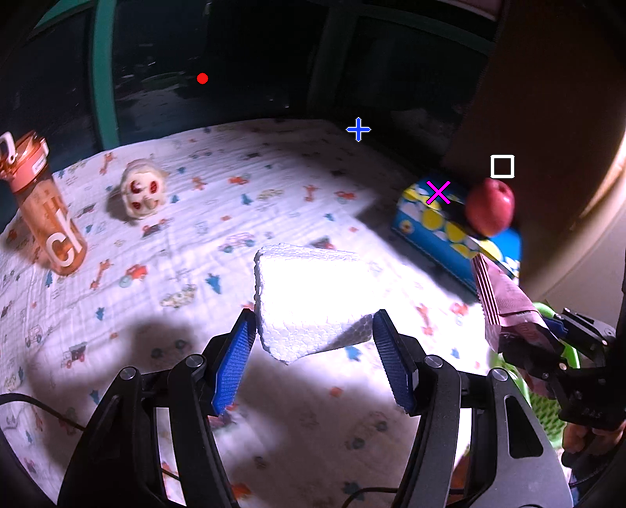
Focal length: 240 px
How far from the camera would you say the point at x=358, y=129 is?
670 millimeters.

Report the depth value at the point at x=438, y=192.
361 millimeters.

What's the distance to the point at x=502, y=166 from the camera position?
327 millimeters.

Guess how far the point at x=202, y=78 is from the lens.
396 millimeters.

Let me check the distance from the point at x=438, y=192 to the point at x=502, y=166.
156 millimeters.

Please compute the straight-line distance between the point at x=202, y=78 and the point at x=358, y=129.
477 millimeters.

